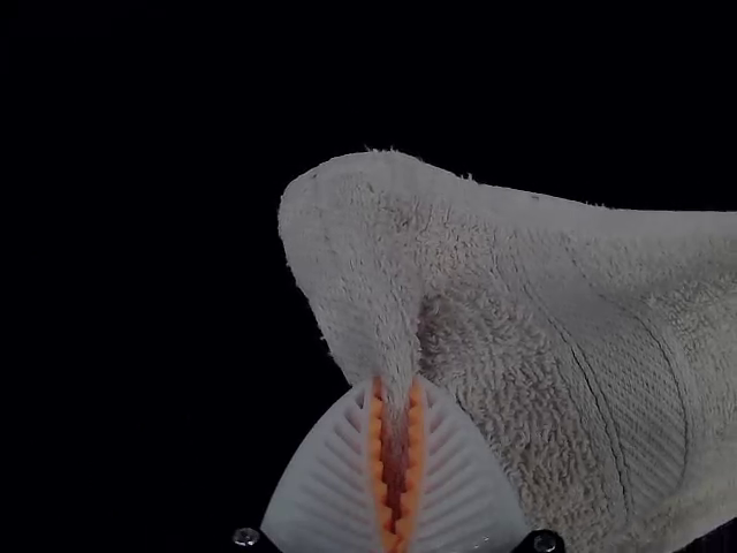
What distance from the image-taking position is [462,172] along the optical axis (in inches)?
9.62

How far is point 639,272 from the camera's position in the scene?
0.541 ft

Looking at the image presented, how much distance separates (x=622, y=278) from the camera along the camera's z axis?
0.16 m

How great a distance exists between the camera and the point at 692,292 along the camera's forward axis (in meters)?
0.17

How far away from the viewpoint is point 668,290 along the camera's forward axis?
16.6 cm

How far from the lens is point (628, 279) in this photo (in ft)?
0.54

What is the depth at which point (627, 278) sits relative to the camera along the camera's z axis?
0.17 meters
